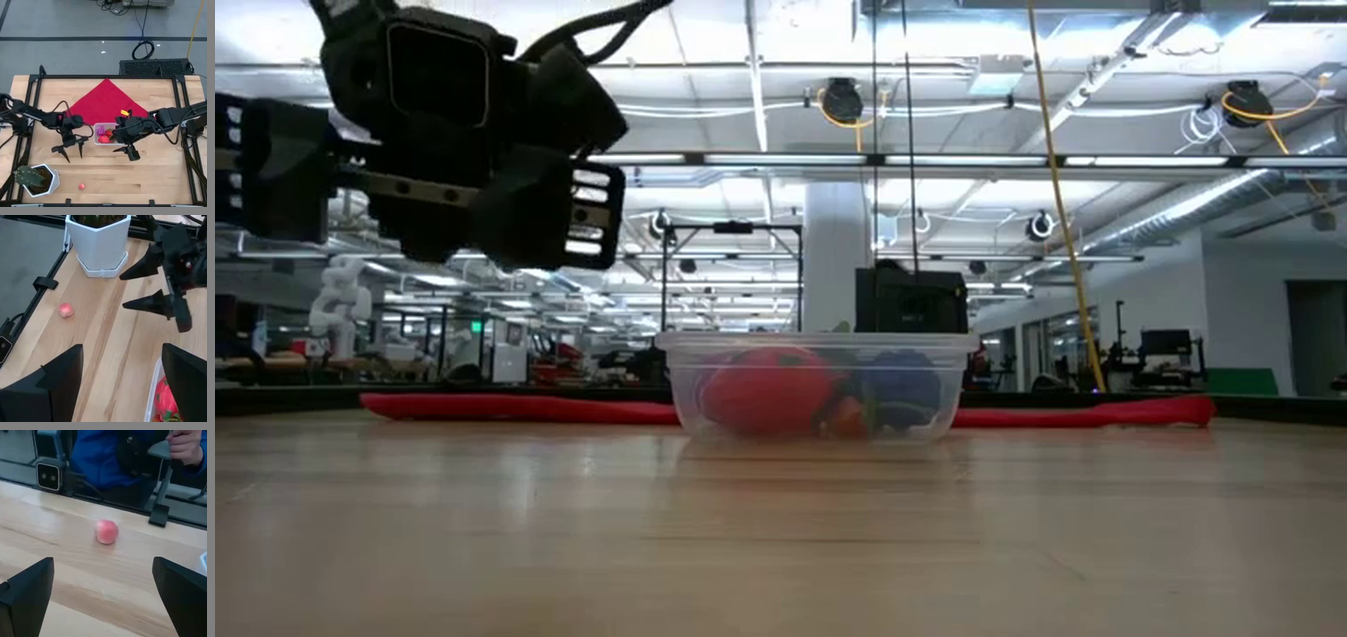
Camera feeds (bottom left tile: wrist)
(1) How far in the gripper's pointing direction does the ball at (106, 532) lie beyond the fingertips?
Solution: Close to 0.124 meters.
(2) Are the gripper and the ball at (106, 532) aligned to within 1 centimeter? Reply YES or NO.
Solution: NO
